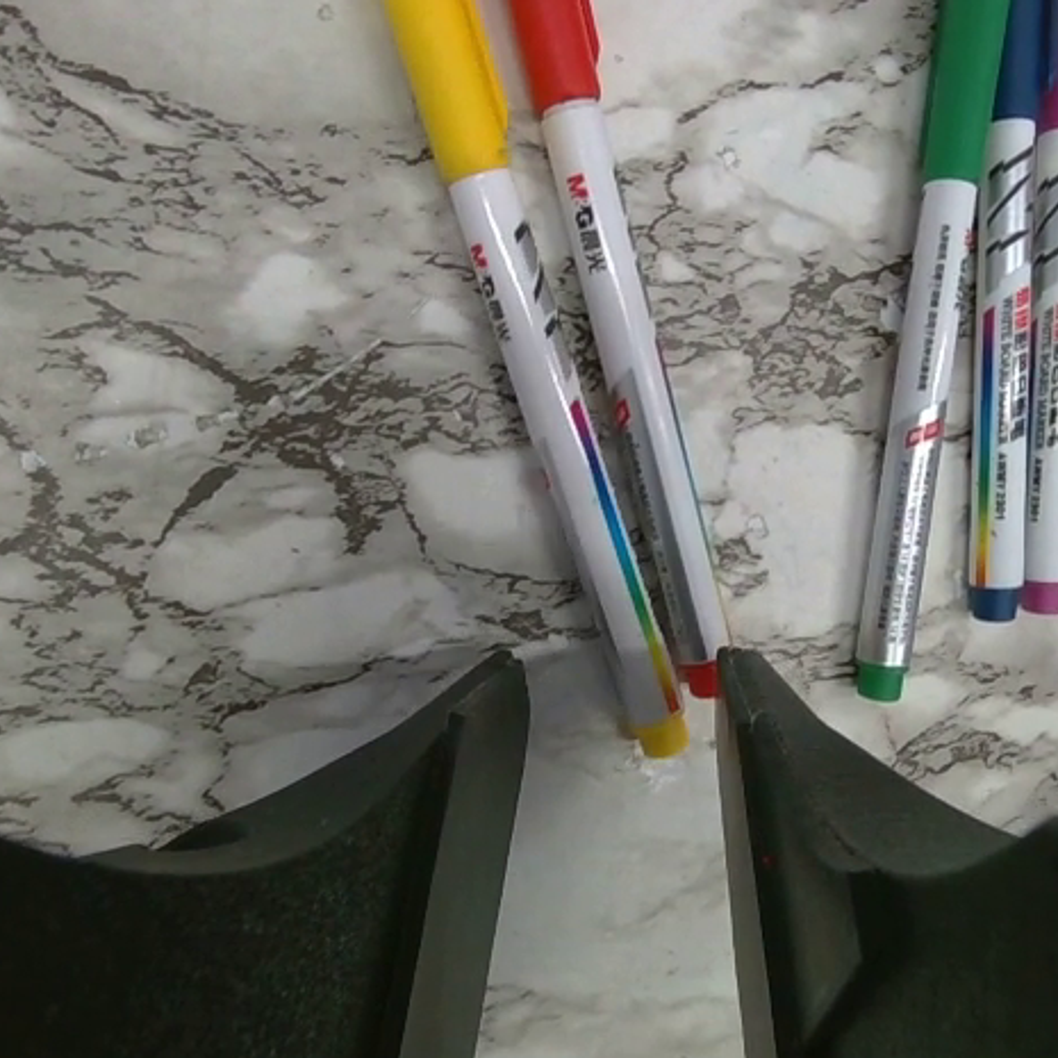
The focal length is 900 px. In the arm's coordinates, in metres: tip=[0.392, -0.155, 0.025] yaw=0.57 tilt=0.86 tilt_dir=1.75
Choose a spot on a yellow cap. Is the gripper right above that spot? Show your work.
Yellow cap: pixel (449, 112)
Spot straight below the gripper: (612, 665)
Error right in the image ≈ -0.026 m
Error up in the image ≈ 0.086 m
Image right, in the arm's axes = (cos(yaw), sin(yaw)) = (cos(0.57), sin(0.57)) = (0.842, 0.540)
Image up, in the arm's axes = (-sin(yaw), cos(yaw)) = (-0.540, 0.842)
Move = error right × image right + error up × image up = -0.026 × (0.842, 0.540) + 0.086 × (-0.540, 0.842) = (-0.068, 0.058) m
Target = tip + move = (0.392, -0.155) + (-0.068, 0.058) = (0.324, -0.097) m
Length of the move = √((-0.068)² + 0.058²) = 0.089 m
Lined up (within 0.02 m)? 0.089 ≥ 0.02, so no
